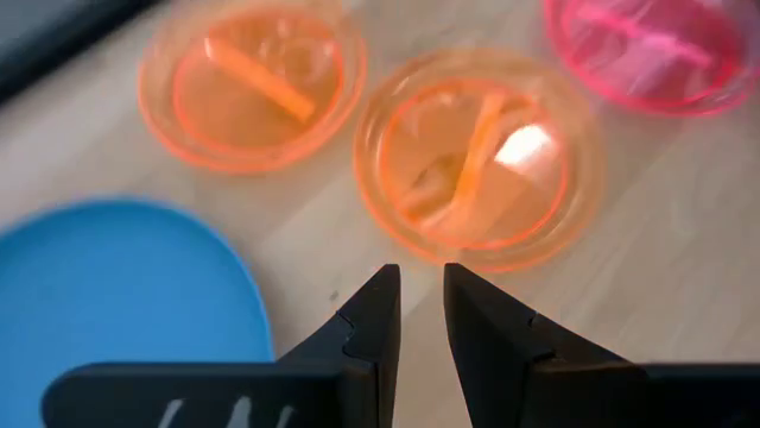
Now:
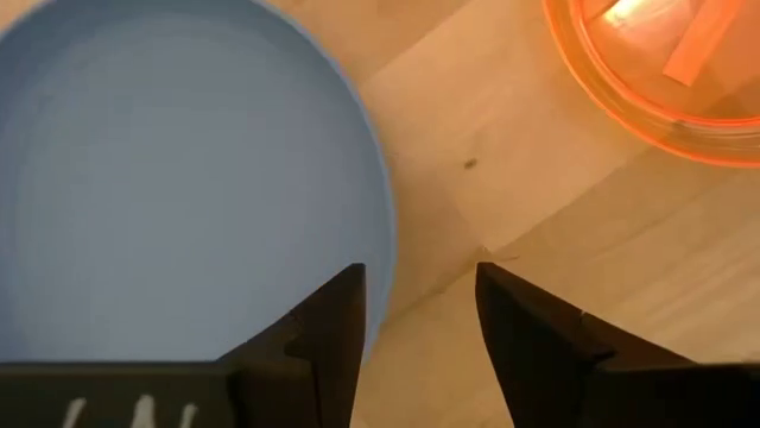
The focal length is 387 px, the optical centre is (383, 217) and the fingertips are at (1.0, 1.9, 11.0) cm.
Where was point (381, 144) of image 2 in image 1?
[266, 292]
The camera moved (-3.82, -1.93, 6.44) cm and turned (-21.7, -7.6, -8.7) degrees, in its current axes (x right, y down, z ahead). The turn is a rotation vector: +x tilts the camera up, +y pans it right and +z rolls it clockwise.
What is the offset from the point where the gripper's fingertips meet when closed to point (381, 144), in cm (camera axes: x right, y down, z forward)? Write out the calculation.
In image 1: (266, 292)
Lens distortion: small
With the camera's turn undone = (266, 292) rotated by (21.7, 7.6, 8.7) degrees = (321, 130)
Parallax in x = 321 - 381 = -60 px
Pixels from centre = 321 - 383 = -62 px
Depth = (focal length * move right - pixels from centre * move ahead) / parallax = (387 * (-3.82) - (-62) * 6.44) / (-60) = (-1478.34 - (-399.28)) / (-60) = -1079.06 / (-60) = 18.0 cm
Right of the camera = (x - centre x) * depth / focal length = (381 - 383) * 18.0 / 387 = -0.1 cm
Down from the camera = (y - centre y) * depth / focal length = (144 - 217) * 18.0 / 387 = -3.4 cm
From the fingertips = (right, down, depth) - fingertips = (-0.1, -3.4, 18.0) - (1.0, 1.9, 11.0) = (-1.1, -5.3, 7.0) cm
If I closed now, would that point be between the fingertips? no
